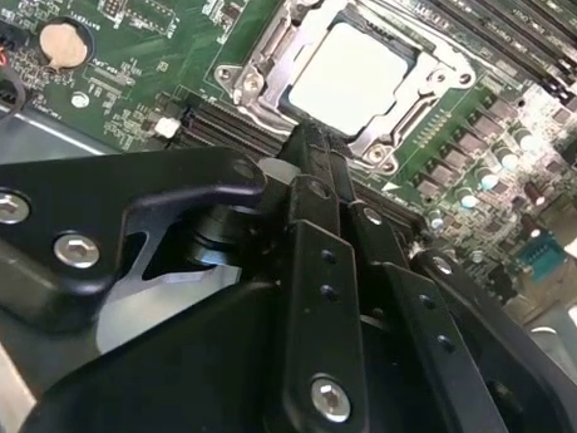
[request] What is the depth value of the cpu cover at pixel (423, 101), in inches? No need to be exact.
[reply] The cpu cover at pixel (423, 101) sits about 9 inches away.
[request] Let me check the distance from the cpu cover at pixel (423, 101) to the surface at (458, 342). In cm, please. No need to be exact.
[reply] Close to 16 centimetres.
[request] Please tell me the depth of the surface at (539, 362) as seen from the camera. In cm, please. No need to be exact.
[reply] The camera is 10 centimetres from the surface at (539, 362).
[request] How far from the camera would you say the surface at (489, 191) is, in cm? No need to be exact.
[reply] The surface at (489, 191) sits about 26 centimetres away.
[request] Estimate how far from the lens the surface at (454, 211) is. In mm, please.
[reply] 271 millimetres.
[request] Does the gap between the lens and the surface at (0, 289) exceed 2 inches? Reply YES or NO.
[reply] YES
